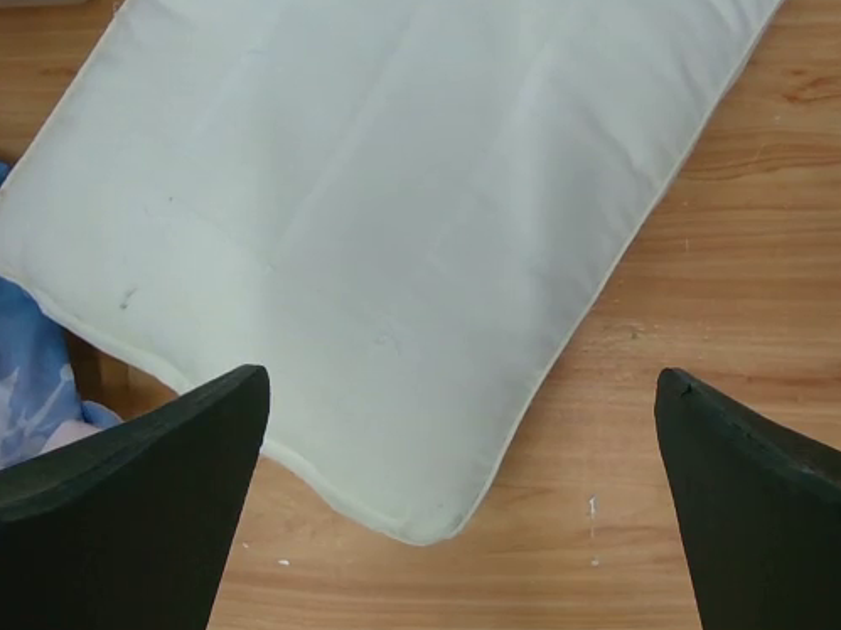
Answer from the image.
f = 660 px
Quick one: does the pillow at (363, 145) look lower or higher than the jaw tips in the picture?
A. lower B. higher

B.

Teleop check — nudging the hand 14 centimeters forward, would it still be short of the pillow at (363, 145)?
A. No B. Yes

B.

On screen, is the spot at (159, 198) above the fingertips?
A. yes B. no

A.

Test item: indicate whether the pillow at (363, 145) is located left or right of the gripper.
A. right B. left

B.

